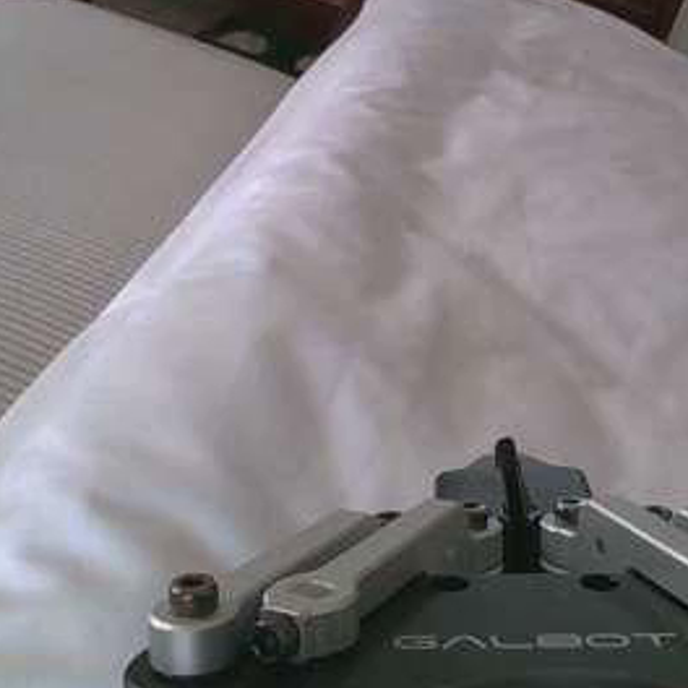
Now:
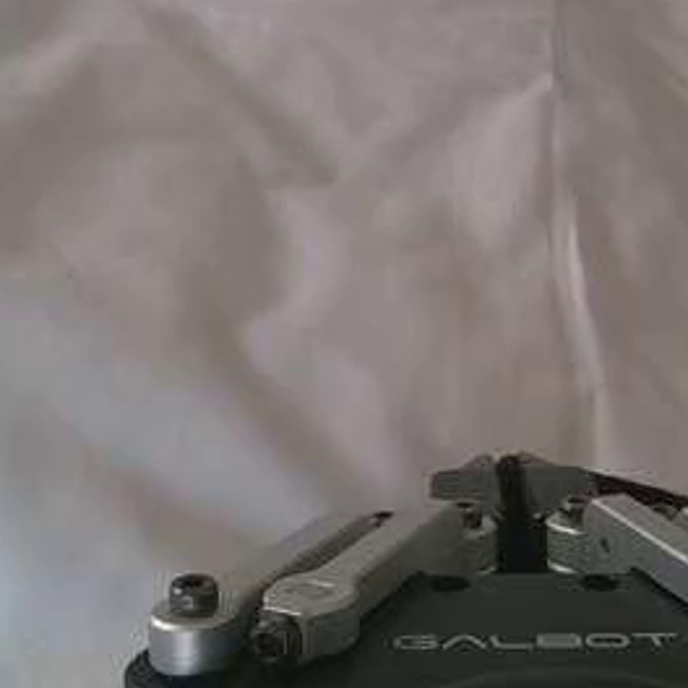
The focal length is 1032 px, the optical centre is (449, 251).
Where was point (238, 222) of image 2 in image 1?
[576, 416]
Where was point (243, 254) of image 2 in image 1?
[587, 439]
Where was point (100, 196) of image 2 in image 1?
[486, 398]
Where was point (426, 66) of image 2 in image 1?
[663, 291]
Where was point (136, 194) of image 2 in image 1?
[508, 396]
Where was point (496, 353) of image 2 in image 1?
out of view
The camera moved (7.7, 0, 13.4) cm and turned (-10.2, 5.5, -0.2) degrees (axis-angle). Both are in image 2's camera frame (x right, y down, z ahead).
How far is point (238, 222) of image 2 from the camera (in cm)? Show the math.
Same point in image 1: (576, 416)
Lens distortion: small
Without the rotation = (576, 416) rotated by (10.2, -5.5, 0.2) degrees = (475, 231)
Parallax in x = 475 - 238 = 237 px
Pixels from centre = 475 - 449 = 26 px
Depth = (focal length * move right - pixels from centre * move ahead) / parallax = (1032 * 7.7 - 26 * 13.4) / 237 = (7946.4 - 348.4) / 237 = 7598 / 237 = 32.1 cm
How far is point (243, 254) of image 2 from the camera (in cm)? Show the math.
Same point in image 1: (587, 439)
Lens distortion: small
Without the rotation = (587, 439) rotated by (10.2, -5.5, 0.2) degrees = (485, 253)
Parallax in x = 485 - 243 = 242 px
Pixels from centre = 485 - 449 = 36 px
Depth = (focal length * move right - pixels from centre * move ahead) / parallax = (1032 * 7.7 - 36 * 13.4) / 242 = (7946.4 - 482.4) / 242 = 7464 / 242 = 30.8 cm
